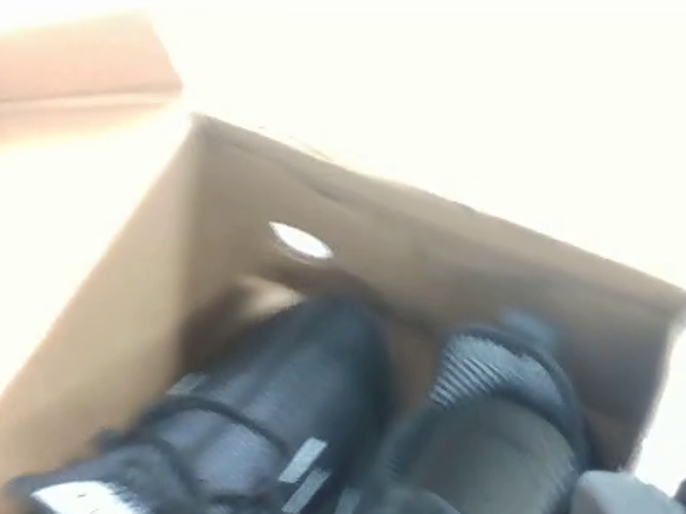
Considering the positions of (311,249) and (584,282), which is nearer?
(584,282)

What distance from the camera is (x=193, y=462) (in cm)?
41.5

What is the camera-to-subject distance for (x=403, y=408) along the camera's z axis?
1.638 ft

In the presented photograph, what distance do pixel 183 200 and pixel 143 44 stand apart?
6.6 centimetres

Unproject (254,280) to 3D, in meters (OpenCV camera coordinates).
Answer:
(-0.044, 0.012, 0.525)

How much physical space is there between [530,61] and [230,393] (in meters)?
0.276

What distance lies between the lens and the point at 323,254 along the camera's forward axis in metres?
0.485

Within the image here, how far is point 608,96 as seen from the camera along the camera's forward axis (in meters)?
0.591

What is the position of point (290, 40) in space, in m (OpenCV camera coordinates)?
(-0.031, -0.126, 0.631)

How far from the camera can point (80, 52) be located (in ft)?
1.528

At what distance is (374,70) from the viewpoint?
61.4cm

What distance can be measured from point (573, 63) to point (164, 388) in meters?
0.292

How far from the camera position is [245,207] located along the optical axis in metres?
0.474

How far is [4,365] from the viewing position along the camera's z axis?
0.385 meters

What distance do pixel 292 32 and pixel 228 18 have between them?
42 millimetres

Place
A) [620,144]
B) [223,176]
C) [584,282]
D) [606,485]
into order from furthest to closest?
[620,144], [223,176], [584,282], [606,485]

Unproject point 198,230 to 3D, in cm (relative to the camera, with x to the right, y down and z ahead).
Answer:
(-6.4, -1.2, 46.8)

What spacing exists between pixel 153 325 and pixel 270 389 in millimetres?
60

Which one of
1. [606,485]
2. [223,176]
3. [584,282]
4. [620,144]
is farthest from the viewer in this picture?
[620,144]

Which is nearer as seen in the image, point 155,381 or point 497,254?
point 497,254

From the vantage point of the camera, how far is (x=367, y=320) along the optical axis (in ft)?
1.627

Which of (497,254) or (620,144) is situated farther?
(620,144)

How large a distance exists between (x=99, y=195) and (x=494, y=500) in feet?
0.645
